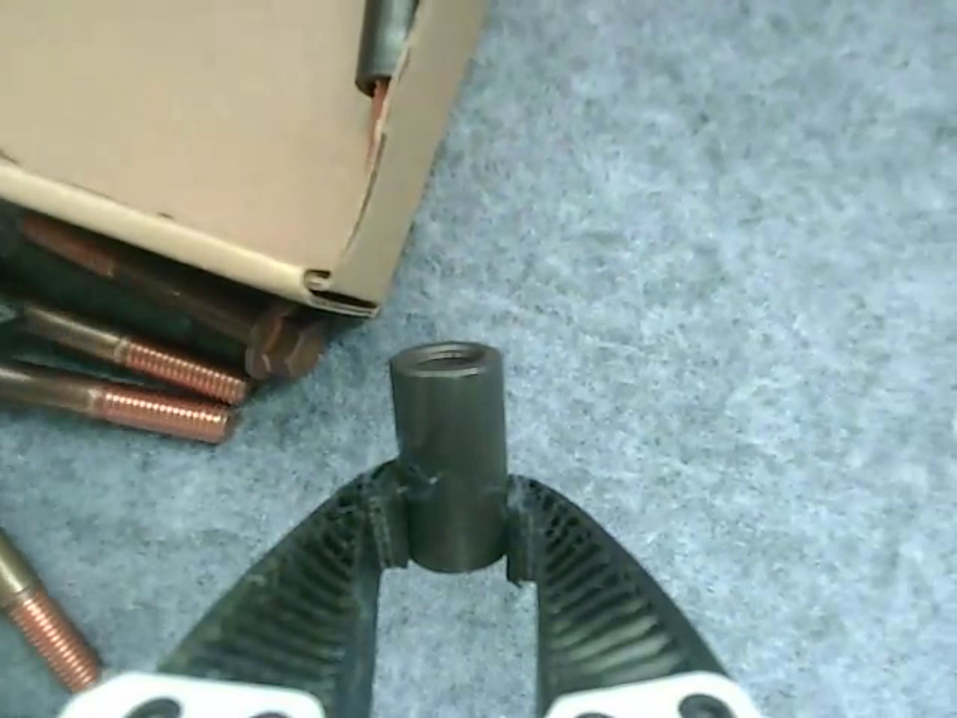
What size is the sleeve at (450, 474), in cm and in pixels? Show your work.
Actual span ~ 3.9 cm
Edge pixels: (445, 343), (455, 572)
Span in pixels = sqrt((455 - 445)**2 + (572 - 343)**2) = 229 px
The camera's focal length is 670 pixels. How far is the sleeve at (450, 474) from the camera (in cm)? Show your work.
Distance = focal length * actual span / span in pixels = 670 * 3.9 / 229 = 11.4 cm
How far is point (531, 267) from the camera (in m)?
0.154
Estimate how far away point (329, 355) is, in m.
0.156
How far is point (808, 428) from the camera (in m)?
0.151
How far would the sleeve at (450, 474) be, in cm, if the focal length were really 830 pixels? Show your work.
Distance = focal length * actual span / span in pixels = 830 * 3.9 / 229 = 14.1 cm
